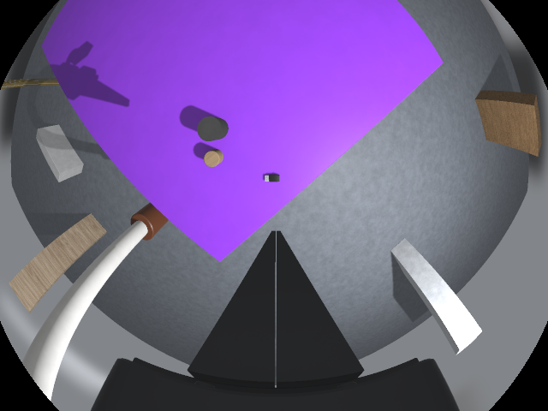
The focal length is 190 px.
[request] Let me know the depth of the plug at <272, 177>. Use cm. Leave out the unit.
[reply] 40.7
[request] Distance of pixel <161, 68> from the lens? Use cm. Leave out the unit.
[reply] 29.7
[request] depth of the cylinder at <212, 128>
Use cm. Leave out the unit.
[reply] 31.2
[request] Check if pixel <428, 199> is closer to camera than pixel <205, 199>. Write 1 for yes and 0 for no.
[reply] 0
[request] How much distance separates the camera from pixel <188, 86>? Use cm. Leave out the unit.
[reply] 32.5
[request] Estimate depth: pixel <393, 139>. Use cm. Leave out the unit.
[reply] 111.3
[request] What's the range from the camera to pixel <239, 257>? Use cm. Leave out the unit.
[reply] 148.8
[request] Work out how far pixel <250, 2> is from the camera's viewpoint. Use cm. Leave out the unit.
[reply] 23.8
